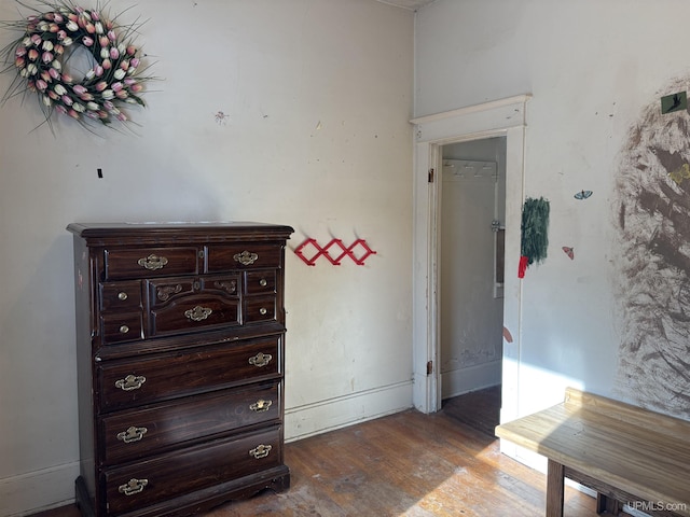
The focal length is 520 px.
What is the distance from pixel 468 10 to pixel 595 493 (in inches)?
112

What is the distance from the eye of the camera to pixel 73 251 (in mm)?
2523

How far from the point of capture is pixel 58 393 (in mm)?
2566

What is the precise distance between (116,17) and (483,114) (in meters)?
2.06

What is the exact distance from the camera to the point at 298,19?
3152 mm

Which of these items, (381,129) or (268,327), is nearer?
(268,327)

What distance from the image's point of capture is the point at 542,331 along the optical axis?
2.88 meters

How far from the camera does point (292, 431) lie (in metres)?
3.28

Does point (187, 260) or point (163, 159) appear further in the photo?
point (163, 159)

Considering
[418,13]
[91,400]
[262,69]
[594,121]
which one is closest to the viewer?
[91,400]

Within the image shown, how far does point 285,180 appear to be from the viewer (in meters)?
3.17

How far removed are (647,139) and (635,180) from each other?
0.61 feet

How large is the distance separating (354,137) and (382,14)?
0.86 meters

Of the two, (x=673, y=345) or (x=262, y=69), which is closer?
(x=673, y=345)

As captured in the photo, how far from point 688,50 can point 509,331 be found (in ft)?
5.35

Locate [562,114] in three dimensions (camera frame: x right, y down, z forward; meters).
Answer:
(1.13, -0.75, 2.73)

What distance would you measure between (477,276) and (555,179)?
58.9 inches

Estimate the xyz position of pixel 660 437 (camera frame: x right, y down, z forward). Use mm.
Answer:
(1391, 792, 2309)

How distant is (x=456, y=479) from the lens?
9.21 feet

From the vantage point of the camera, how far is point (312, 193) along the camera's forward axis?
3.28m

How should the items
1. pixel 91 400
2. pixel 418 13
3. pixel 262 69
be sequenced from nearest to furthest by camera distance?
pixel 91 400
pixel 262 69
pixel 418 13

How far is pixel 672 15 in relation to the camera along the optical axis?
2264 millimetres

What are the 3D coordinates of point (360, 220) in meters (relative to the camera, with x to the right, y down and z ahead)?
(0.10, -0.26, 3.50)
